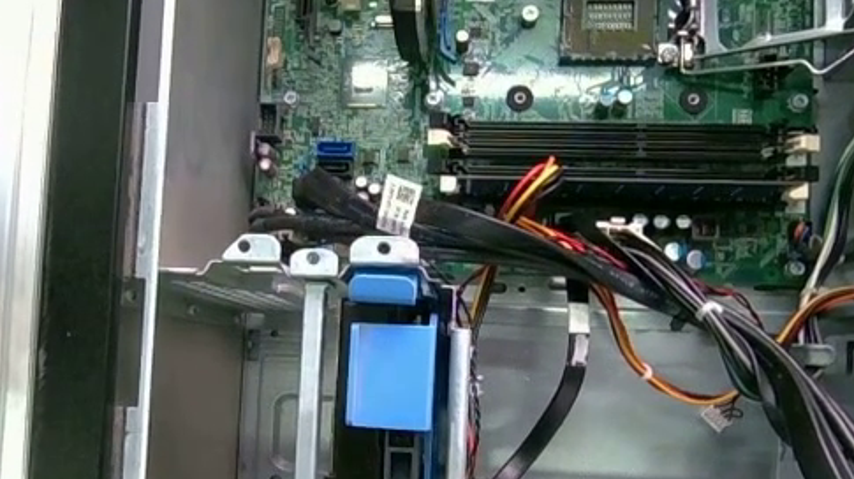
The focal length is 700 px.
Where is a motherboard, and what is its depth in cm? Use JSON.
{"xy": [455, 44], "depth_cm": 31.7}
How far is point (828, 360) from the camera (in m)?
0.262
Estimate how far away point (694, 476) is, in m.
0.314
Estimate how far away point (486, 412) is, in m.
0.326
